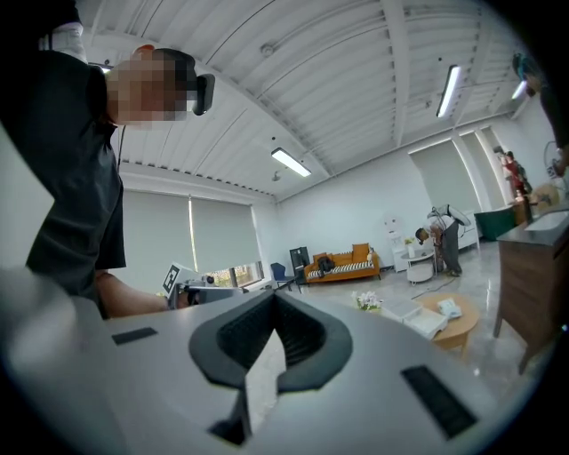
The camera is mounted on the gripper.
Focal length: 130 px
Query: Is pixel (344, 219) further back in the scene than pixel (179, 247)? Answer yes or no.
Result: Yes.
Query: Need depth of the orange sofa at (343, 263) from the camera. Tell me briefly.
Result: Approximately 3.14m.
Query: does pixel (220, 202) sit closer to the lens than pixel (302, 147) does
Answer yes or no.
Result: No.
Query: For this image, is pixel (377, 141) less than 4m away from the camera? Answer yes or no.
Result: Yes.
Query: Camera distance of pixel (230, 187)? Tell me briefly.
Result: Maybe 3.20m.
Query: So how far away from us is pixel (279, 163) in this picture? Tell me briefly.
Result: Around 2.83m.
